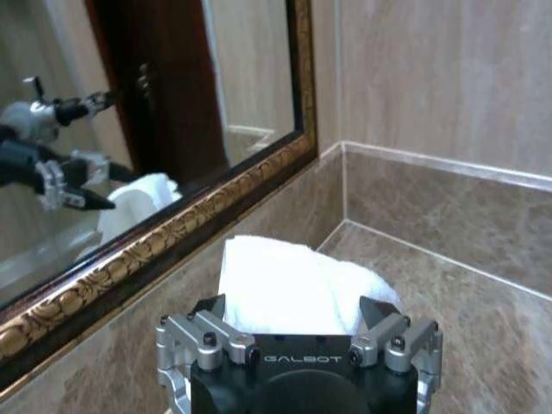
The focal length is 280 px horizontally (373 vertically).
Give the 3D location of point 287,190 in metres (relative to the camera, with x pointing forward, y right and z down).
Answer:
(0.418, 0.013, -0.022)

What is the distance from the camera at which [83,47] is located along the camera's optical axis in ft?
4.070

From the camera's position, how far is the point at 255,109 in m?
0.652

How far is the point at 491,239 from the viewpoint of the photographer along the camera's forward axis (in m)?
0.396

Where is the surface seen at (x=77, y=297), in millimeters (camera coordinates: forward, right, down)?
(229, -164, 54)

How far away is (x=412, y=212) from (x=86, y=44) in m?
1.393

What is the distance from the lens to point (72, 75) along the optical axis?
1.410m

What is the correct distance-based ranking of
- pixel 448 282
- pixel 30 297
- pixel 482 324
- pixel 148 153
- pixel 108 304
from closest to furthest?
pixel 30 297, pixel 108 304, pixel 482 324, pixel 448 282, pixel 148 153

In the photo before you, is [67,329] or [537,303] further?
[537,303]

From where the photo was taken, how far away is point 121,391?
283 millimetres

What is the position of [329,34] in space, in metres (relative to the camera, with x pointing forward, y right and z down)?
(0.456, 0.082, -0.212)

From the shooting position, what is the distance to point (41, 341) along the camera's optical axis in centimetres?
22.4

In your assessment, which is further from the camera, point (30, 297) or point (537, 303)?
point (537, 303)

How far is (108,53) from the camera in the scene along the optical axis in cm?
109.1

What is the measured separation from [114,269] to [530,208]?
47.8cm

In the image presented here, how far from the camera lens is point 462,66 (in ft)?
1.208

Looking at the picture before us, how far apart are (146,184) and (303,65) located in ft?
0.825

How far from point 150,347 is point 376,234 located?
392mm

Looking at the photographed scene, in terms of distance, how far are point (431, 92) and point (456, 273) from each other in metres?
0.207

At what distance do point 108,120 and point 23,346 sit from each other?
1345 millimetres

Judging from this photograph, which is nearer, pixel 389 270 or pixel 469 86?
pixel 469 86

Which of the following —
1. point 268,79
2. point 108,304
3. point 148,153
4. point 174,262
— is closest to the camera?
point 108,304

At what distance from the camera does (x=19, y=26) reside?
1246 millimetres
